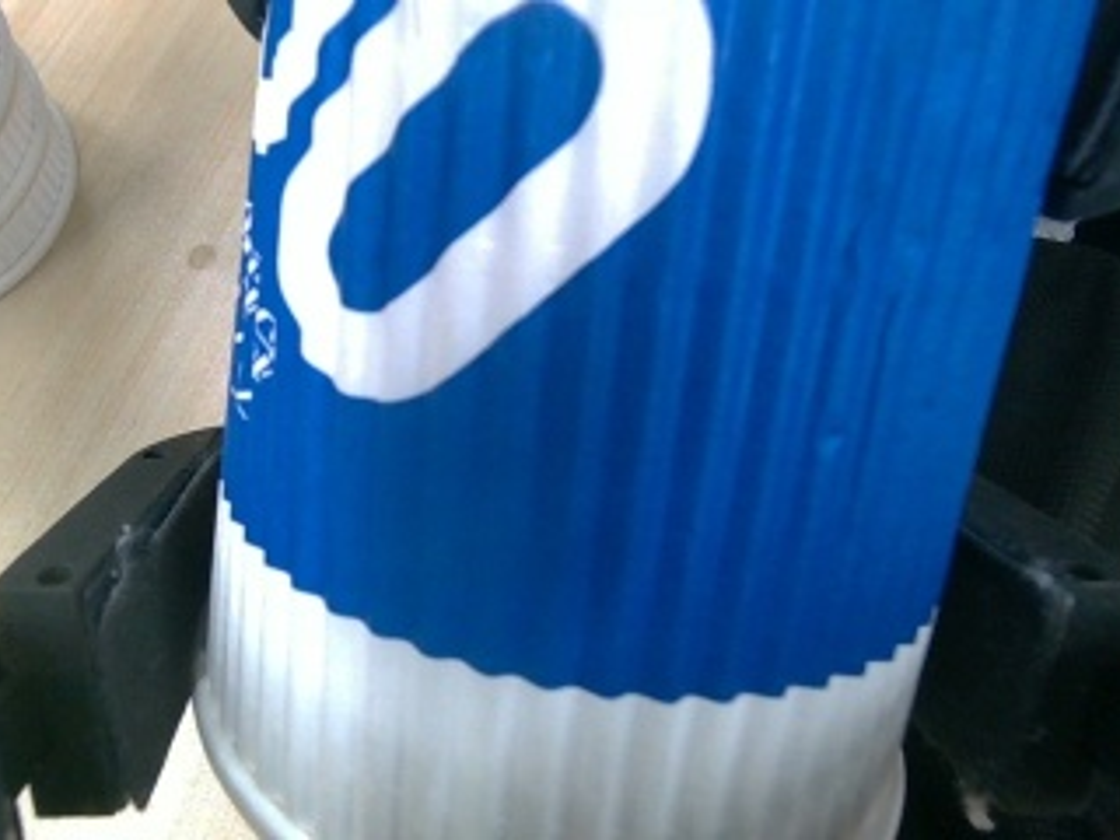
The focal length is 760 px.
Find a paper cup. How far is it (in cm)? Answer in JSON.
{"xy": [638, 225], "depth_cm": 4.4}
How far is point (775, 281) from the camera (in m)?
0.045
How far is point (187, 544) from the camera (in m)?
0.078
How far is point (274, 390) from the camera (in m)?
0.055
